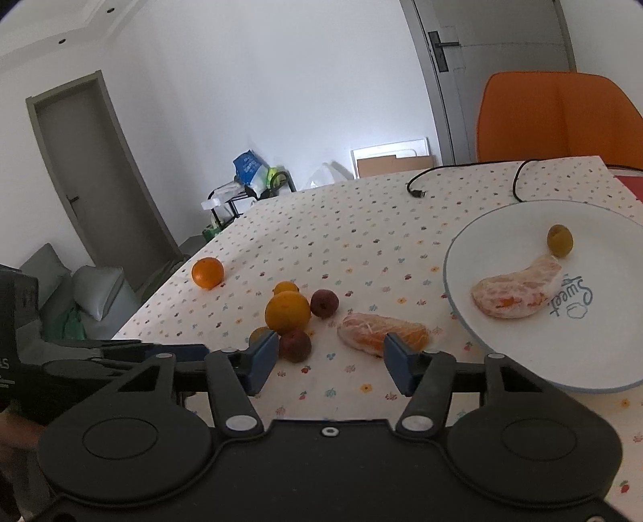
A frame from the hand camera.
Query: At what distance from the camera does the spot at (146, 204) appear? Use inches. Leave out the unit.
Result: 91.8
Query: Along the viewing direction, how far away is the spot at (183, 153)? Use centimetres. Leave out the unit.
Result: 213.3
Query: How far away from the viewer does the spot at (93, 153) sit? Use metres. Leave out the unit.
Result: 1.847
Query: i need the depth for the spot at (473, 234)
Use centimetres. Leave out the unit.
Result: 23.4
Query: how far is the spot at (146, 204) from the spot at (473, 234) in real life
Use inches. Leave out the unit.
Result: 110.9
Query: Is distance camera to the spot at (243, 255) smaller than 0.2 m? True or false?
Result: false
